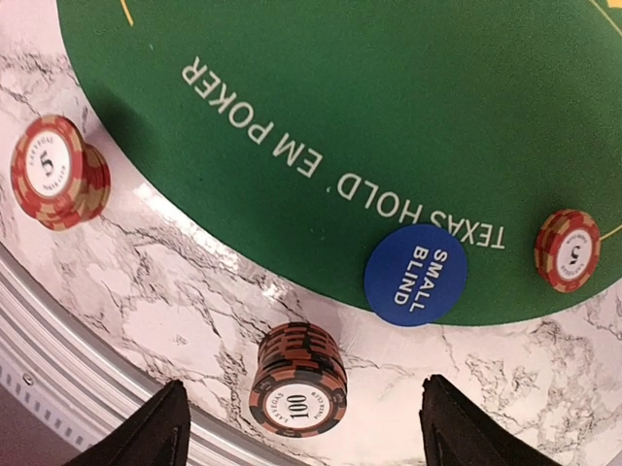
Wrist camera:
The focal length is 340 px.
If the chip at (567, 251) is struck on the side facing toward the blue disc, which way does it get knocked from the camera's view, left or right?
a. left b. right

b

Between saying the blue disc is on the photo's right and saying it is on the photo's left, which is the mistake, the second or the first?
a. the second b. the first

a

